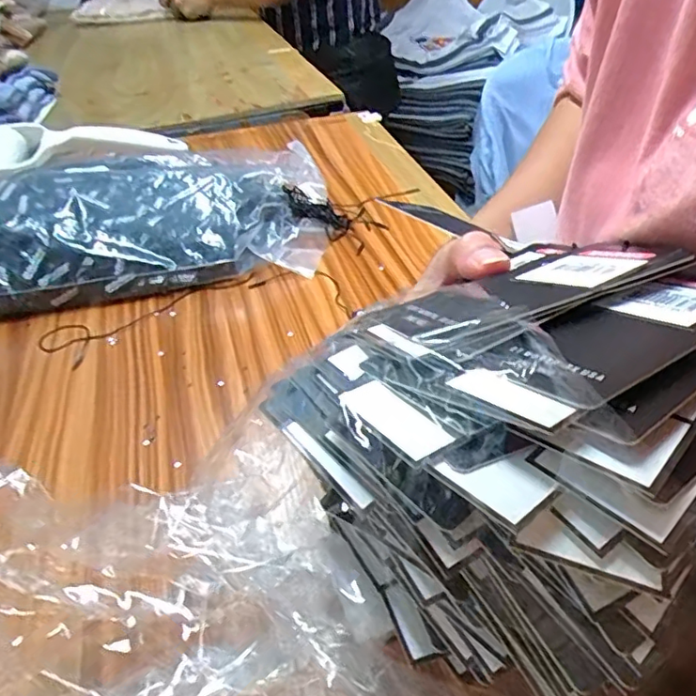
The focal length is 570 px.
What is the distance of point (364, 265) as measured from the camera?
44.4 cm

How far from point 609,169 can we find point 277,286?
0.820 feet

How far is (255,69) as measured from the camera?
2.793ft

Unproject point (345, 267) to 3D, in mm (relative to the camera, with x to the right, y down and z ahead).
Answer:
(-1, -62, 446)

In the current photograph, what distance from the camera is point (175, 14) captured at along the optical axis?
116.1cm

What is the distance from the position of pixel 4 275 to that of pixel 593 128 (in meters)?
0.376

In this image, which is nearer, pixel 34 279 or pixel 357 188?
pixel 34 279

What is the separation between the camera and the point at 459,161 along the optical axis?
1.679m

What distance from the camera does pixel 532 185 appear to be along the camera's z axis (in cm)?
34.8

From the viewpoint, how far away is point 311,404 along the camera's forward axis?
177mm

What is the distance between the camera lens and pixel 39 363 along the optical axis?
1.249ft

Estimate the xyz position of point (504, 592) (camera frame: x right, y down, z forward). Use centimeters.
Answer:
(4.2, 6.6, 14.8)

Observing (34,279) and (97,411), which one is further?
(34,279)

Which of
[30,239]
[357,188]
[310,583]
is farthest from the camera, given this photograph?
[357,188]

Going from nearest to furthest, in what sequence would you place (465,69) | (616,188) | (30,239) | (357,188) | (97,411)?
(616,188)
(97,411)
(30,239)
(357,188)
(465,69)

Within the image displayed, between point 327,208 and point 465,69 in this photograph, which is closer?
point 327,208

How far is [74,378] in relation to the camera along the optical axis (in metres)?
0.365

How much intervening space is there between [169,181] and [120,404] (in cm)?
19.0

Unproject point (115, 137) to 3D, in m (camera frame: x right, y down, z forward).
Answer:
(-0.229, -0.208, 0.600)

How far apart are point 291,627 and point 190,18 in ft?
4.089

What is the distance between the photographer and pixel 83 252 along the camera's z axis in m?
0.412

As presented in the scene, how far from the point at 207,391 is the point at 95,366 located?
0.080m

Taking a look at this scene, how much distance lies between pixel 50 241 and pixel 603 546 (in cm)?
40.4
